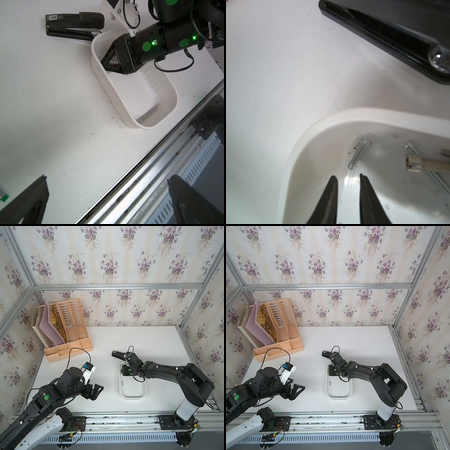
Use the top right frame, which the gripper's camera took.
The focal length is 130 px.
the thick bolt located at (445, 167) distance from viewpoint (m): 0.086
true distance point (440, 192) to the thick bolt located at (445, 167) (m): 0.021
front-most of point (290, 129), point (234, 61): point (290, 129)
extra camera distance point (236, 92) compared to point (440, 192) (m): 0.118
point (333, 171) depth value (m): 0.118
